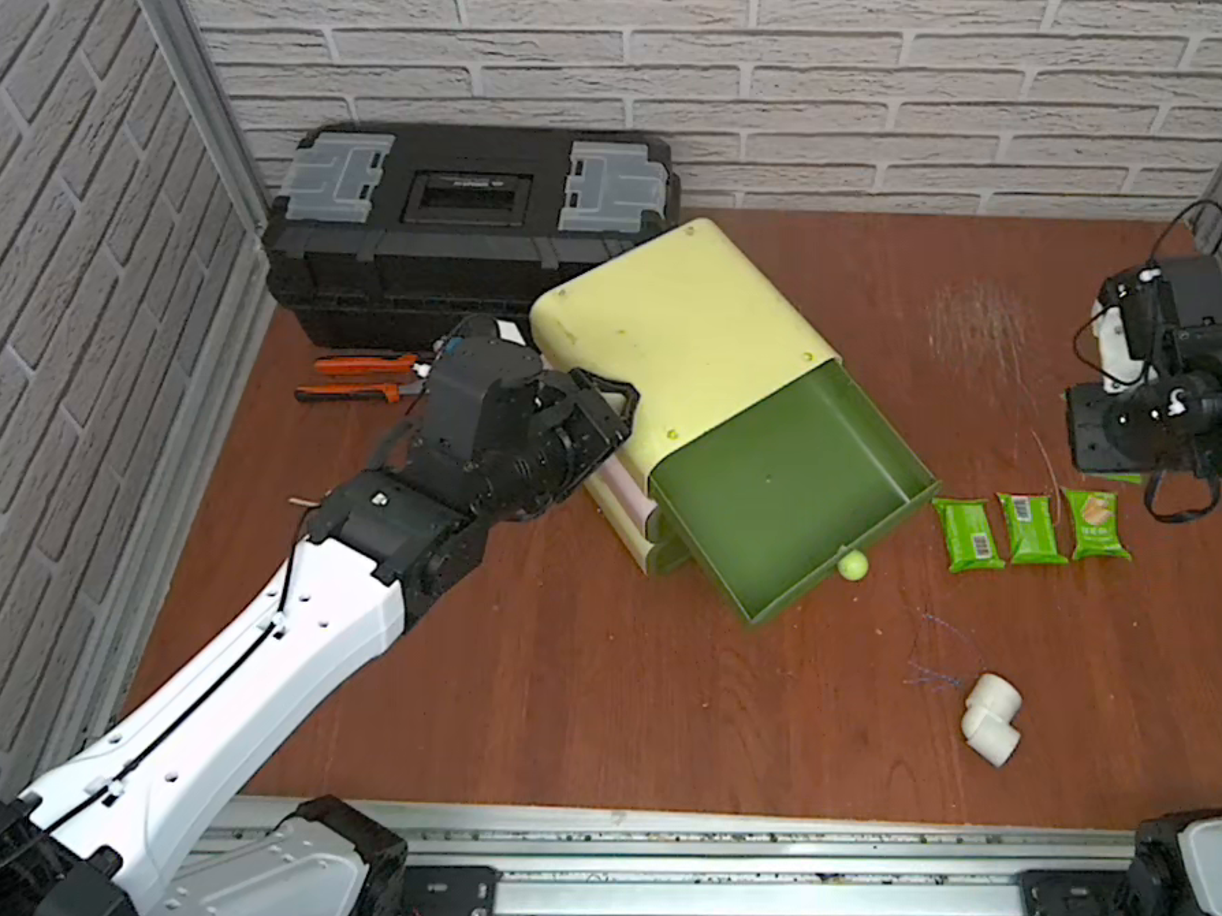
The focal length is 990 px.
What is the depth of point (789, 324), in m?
0.85
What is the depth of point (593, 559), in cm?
95.3
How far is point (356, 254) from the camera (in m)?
0.97
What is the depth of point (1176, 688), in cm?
87.3
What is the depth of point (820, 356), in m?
0.83
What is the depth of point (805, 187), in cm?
123.8
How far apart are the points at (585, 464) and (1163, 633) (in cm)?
58.4
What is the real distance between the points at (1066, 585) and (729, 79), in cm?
63.7
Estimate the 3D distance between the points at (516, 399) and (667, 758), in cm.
41.0
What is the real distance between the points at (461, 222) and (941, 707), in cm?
63.7
